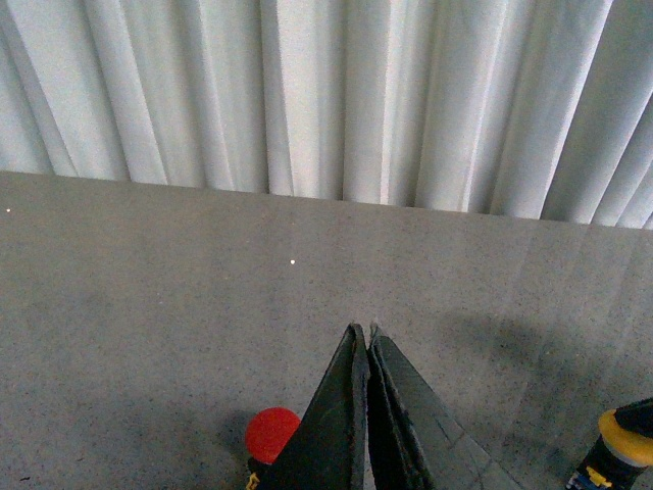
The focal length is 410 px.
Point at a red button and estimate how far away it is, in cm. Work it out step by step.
Location: (272, 426)
Edges: (252, 455), (284, 408)
Apparent span = √((284 - 252)² + (455 - 408)²) = 57 px
Physical span ≈ 3.6 cm
Depth = focal length × physical span / apparent span = 410 × 3.6 / 57 = 25.9 cm
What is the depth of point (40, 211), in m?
0.70
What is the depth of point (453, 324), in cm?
46.5
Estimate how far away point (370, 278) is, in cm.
54.4
